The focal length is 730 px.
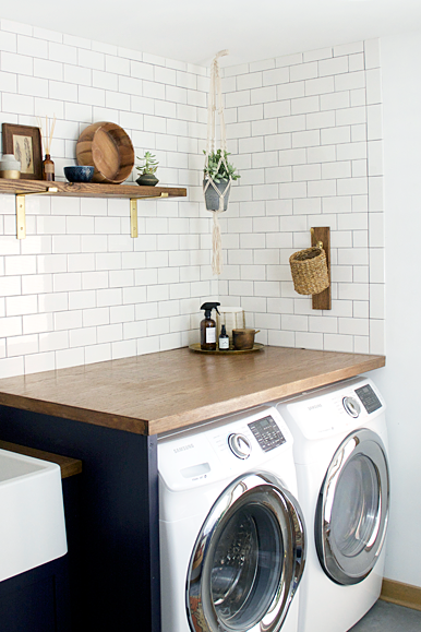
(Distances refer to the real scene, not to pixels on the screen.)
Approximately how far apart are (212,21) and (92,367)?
5.06ft

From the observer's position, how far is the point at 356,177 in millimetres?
3366

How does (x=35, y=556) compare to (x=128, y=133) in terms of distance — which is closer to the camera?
(x=35, y=556)

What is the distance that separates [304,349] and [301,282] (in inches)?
14.8

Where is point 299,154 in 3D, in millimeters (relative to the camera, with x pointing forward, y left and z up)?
(3530, -436, 791)

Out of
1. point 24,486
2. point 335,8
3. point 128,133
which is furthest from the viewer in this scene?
point 128,133

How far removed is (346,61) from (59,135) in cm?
138

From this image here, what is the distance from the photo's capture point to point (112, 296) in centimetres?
333

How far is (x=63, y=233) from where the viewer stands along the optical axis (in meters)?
3.08

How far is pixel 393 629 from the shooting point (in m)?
3.12

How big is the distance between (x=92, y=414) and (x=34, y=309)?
0.86 m

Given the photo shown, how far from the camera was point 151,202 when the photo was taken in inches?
137

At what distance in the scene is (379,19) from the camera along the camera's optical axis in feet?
9.66

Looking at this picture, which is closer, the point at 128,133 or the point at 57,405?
the point at 57,405

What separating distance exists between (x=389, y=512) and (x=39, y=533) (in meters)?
1.78

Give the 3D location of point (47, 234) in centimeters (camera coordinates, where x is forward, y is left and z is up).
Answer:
(302, 68, 34)

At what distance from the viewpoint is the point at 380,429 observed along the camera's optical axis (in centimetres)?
317

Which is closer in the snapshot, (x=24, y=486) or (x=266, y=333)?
(x=24, y=486)

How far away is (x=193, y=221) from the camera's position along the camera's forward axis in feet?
12.3

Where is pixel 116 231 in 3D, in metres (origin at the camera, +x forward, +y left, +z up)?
(3.32, 0.43, 0.39)

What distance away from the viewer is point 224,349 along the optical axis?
11.4 feet

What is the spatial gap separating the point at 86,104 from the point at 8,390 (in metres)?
1.32

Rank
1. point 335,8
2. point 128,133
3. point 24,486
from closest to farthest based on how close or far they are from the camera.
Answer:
point 24,486 < point 335,8 < point 128,133
